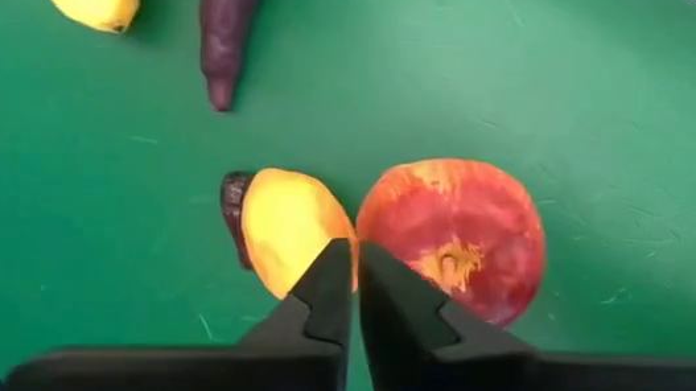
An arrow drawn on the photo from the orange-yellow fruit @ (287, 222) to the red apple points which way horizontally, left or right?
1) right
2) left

1

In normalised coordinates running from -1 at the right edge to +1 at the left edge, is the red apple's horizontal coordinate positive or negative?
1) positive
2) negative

2

